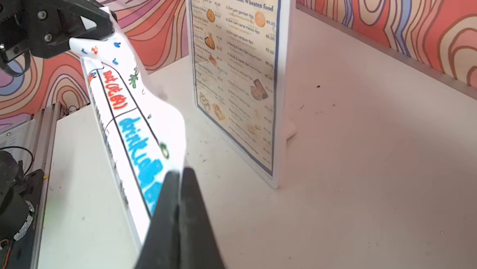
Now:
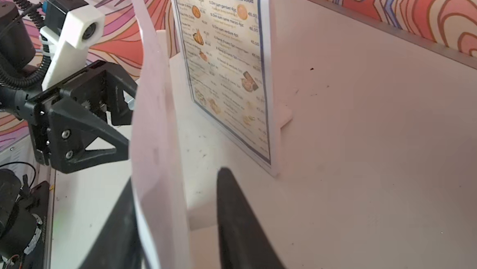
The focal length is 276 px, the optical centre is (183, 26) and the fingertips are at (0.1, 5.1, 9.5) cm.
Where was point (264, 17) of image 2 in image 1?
[282, 26]
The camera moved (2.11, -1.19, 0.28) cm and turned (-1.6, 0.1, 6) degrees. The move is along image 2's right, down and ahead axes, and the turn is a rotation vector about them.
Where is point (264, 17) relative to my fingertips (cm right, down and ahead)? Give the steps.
Same point in image 1: (282, 26)
Lens distortion: small
With the camera's turn undone = (282, 26) rotated by (1.6, -0.1, -6) degrees = (281, 8)
Shift in x = 281 − 264 = 17 px
Pixels from centre = 281 − 183 = 98 px
Depth = (focal length × move right − pixels from centre × move ahead) ÷ shift = (276 × 2.11 − 98 × 0.28) ÷ 17 = (582.36 − 27.44) ÷ 17 = 554.92 ÷ 17 = 32.6 cm
Right of the camera = (x − centre x) × depth ÷ focal length = (264 − 183) × 32.6 ÷ 276 = 9.6 cm
Down from the camera = (y − centre y) × depth ÷ focal length = (17 − 26) × 32.6 ÷ 276 = -1.1 cm
From the fingertips = (right, down, depth) − fingertips = (9.6, -1.1, 32.6) − (0.1, 5.1, 9.5) = (9.5, -6.2, 23.1) cm
Would closing now pinch that exact spot? no
